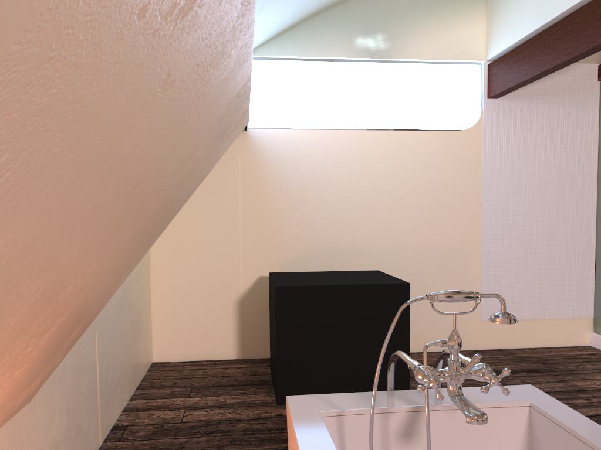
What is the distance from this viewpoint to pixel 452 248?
178 inches

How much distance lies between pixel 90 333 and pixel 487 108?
365 cm

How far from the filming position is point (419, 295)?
4.52 meters

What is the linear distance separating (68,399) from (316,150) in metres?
2.78

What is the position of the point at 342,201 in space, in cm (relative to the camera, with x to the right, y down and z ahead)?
(35, -38, 439)

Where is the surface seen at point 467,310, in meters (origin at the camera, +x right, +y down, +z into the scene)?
(1.47, 0.57, 4.58)

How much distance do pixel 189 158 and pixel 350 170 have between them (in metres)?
3.21

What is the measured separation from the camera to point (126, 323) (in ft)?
11.1

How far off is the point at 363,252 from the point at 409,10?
2.10m

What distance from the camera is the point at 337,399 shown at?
1.59 m

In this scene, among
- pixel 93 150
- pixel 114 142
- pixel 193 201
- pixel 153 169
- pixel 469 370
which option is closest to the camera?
pixel 93 150

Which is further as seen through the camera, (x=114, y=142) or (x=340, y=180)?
(x=340, y=180)

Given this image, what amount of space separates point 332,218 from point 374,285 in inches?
46.7

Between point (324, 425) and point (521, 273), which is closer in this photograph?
point (324, 425)

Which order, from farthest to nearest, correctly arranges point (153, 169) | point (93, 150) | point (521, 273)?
point (521, 273)
point (153, 169)
point (93, 150)

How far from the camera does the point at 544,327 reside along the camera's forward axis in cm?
467

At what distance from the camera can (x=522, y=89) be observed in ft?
14.8

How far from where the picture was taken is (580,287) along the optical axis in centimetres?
467

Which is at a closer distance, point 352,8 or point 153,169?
point 153,169

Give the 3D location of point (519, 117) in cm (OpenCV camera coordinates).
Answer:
(190, -112, 452)

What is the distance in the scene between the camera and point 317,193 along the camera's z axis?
14.3 ft

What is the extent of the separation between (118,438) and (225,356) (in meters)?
1.57

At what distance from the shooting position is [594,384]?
3.68 m
